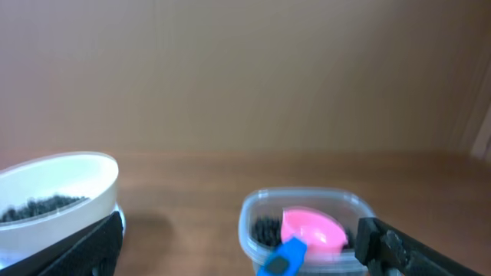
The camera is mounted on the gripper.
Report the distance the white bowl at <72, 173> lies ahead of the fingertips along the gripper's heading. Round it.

around 0.25 meters

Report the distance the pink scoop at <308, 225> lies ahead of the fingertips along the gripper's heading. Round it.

around 0.17 meters

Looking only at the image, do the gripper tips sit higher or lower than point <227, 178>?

lower

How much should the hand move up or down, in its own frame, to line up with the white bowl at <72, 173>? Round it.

down by 0.14 meters

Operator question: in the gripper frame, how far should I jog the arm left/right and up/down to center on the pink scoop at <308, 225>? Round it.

right by 0.08 meters, down by 0.16 meters

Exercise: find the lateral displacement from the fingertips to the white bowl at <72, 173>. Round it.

left by 0.27 meters

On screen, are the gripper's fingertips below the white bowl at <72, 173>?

yes

